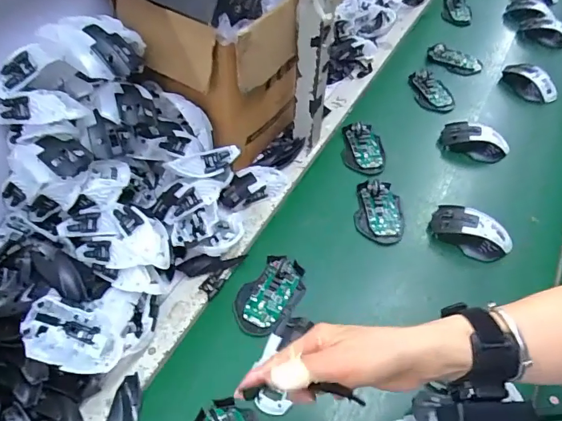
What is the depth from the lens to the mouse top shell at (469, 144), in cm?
78.0
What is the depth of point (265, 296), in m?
0.576
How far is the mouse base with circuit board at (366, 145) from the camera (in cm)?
76.2
